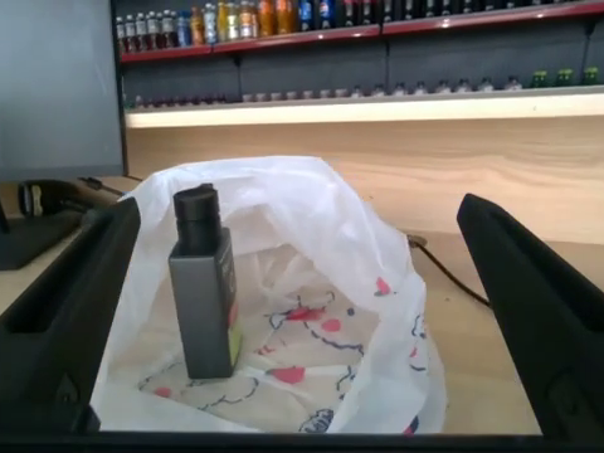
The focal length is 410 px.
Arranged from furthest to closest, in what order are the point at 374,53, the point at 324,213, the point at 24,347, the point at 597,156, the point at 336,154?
the point at 374,53
the point at 336,154
the point at 597,156
the point at 324,213
the point at 24,347

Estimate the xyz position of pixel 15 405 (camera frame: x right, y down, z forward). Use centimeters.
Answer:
(-4.3, 2.7, 5.8)

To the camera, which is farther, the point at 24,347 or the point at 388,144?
the point at 388,144

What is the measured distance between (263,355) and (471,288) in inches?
8.57

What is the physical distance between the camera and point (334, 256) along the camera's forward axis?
37.1cm

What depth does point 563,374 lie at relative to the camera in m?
0.08

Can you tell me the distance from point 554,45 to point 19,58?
5.520 ft

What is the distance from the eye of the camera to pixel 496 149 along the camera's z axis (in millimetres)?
501

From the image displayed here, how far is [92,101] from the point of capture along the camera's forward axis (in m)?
0.52

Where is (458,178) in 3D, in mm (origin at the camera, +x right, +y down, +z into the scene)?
(193, -60, 526)

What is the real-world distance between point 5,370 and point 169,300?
33.0 centimetres

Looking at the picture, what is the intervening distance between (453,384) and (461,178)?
0.989 ft

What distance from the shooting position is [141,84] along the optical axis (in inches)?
76.90

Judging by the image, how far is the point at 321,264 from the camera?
14.91 inches

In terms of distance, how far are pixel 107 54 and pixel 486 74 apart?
1512 mm

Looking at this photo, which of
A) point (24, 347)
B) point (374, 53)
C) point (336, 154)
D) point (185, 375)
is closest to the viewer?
point (24, 347)

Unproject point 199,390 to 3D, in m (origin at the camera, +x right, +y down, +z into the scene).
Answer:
(-0.075, 0.120, 0.296)

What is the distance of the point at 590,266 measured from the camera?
0.45 meters

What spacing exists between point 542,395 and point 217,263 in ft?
0.73

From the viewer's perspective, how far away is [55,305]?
0.08 metres

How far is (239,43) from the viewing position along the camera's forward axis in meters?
1.69

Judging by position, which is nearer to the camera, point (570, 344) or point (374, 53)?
point (570, 344)
